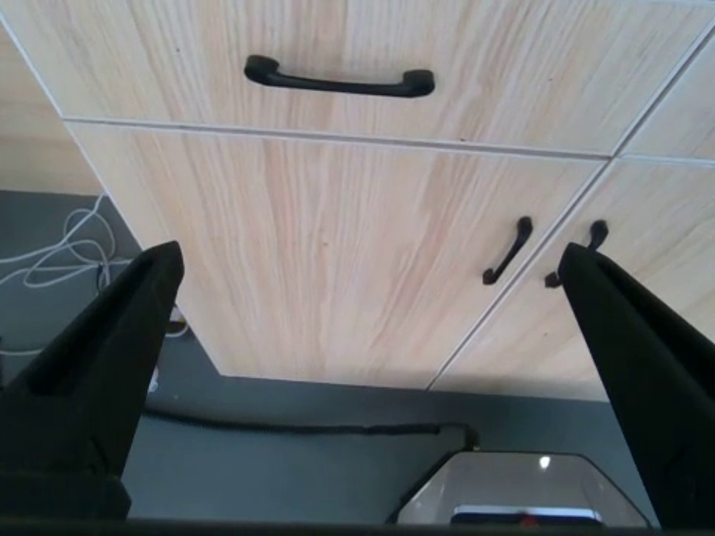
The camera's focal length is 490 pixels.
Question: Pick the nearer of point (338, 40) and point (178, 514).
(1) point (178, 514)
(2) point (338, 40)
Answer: (2)

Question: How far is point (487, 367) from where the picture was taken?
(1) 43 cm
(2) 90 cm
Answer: (2)

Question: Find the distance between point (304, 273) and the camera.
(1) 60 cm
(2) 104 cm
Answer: (1)

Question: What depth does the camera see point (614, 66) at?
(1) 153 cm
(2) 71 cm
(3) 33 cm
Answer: (3)

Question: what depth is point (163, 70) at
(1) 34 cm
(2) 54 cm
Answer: (1)

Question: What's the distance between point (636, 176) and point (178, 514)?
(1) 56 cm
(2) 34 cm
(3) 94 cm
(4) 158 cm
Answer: (3)

